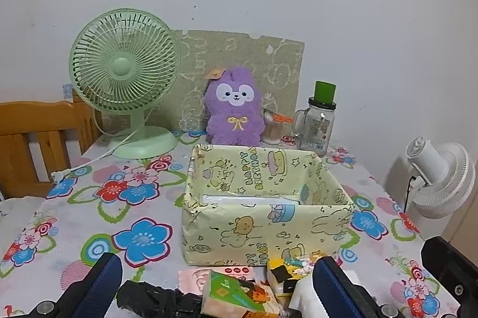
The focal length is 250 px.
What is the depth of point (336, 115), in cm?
69.2
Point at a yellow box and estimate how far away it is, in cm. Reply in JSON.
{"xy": [254, 226], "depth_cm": 26.1}
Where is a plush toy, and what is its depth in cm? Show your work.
Pixel: (234, 109)
Opposite edges: (205, 108), (260, 106)
Span in the image = √((260 - 205)² + (108 - 106)²) = 55 px
Real span ≈ 13.4 cm
Distance = focal length · real span / span in the image = 250 · 13.4 / 55 = 60.9 cm
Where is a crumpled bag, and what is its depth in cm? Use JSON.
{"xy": [168, 309], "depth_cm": 22.0}
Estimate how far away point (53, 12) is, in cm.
48.2
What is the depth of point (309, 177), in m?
0.383
